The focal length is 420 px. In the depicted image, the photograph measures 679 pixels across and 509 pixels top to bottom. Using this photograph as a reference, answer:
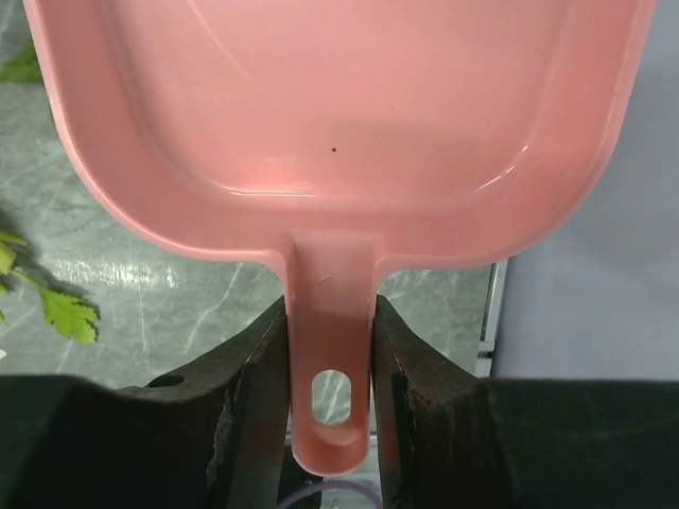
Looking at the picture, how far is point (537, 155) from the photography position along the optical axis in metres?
0.128

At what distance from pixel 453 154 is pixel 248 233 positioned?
68mm

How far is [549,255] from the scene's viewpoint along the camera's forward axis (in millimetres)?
380

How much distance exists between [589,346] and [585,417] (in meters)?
0.346

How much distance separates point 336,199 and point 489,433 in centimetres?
10.9

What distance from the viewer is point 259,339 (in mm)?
98

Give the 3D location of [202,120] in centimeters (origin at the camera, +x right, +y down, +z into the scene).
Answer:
(-4.4, -4.0, 12.4)

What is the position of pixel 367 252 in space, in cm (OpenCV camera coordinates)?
(0.6, 0.0, 11.9)

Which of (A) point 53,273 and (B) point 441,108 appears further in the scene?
(A) point 53,273

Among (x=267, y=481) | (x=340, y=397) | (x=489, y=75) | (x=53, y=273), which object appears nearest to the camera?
(x=267, y=481)

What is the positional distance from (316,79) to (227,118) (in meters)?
0.029

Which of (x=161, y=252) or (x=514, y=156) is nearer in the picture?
(x=514, y=156)

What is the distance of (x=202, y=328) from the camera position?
367 mm

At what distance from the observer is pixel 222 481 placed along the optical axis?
66 millimetres

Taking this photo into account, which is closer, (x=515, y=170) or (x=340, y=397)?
(x=515, y=170)

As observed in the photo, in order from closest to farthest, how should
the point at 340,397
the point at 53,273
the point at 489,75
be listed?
the point at 489,75
the point at 53,273
the point at 340,397

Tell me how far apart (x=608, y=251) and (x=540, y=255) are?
8.2 cm

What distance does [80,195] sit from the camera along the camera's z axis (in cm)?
33.2

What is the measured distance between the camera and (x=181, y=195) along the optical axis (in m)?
0.125

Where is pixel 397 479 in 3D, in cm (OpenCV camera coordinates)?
(0.8, 3.7, 6.8)

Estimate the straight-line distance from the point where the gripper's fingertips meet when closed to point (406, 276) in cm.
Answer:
24.1

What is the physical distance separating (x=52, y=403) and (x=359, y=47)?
0.110 meters

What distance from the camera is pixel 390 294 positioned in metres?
0.384

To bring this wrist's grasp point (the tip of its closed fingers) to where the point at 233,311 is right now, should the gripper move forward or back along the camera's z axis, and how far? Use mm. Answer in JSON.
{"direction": "forward", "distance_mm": 218}

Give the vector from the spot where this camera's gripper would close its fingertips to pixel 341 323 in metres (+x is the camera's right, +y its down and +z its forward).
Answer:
(0.003, 0.003, -0.026)

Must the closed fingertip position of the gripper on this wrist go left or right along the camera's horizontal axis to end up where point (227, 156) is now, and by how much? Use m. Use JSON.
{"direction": "left", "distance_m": 0.032}

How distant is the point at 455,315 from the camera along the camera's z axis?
39.7cm
